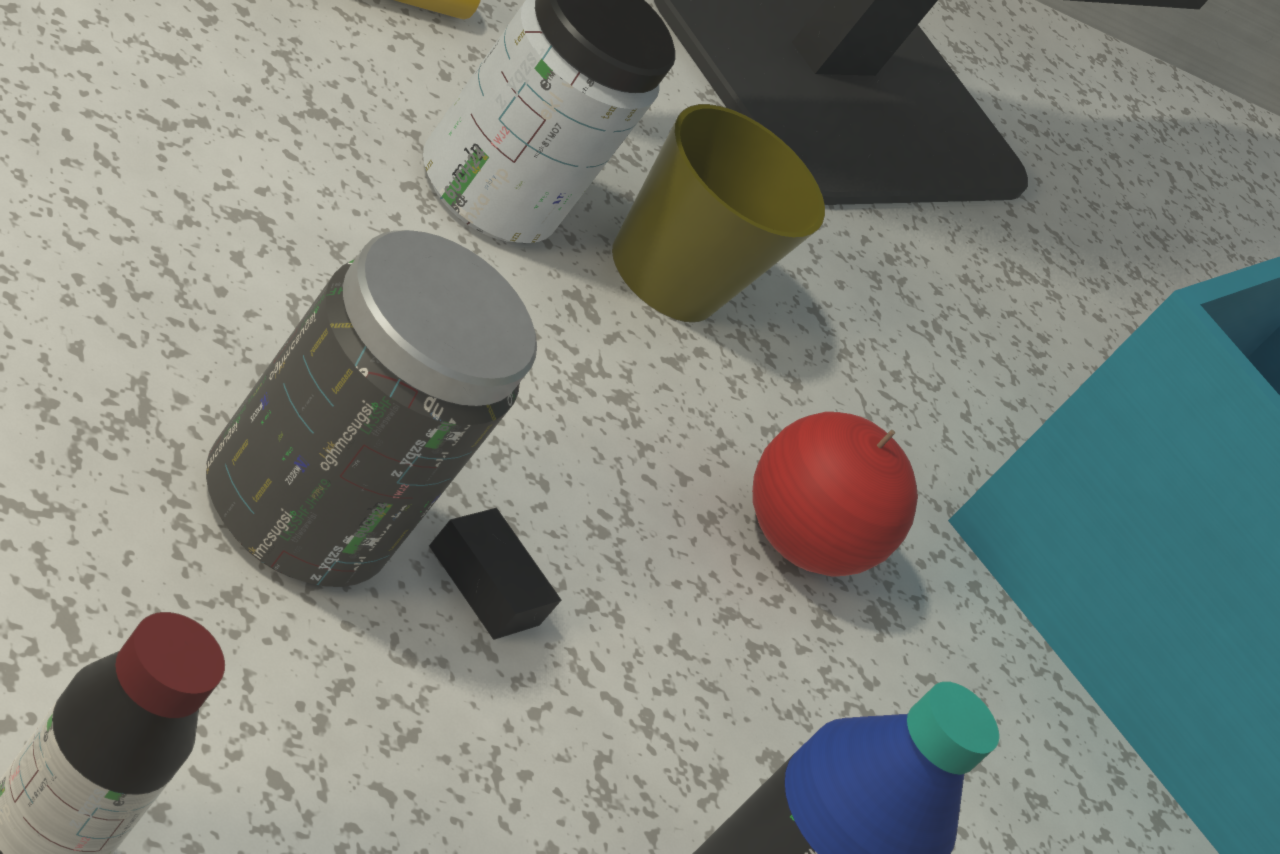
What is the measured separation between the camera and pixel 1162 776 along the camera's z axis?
124.5 cm

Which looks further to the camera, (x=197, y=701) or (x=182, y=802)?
(x=182, y=802)

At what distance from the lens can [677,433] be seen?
3.981 feet

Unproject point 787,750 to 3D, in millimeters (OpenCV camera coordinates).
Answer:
(62, 135, 1109)

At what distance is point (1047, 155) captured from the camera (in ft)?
5.297

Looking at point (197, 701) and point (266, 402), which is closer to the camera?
point (197, 701)

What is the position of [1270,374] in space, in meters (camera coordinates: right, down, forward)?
(0.327, -0.027, 1.379)

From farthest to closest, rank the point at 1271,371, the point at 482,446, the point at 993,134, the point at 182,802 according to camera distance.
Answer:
the point at 993,134 > the point at 1271,371 > the point at 482,446 > the point at 182,802

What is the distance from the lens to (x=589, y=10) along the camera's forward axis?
3.872ft

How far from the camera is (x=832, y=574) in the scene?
118.1cm

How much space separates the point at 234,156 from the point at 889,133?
462mm

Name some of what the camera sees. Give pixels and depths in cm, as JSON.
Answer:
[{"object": "bottle", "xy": [110, 742], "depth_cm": 80.1}, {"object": "cup", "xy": [700, 233], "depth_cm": 123.0}]

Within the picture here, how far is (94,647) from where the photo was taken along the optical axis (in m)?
0.935

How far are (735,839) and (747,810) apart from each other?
1.1 cm

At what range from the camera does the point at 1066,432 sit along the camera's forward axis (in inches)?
48.87

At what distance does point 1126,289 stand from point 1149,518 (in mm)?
359

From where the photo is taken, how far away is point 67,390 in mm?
1012

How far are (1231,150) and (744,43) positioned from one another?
0.454m
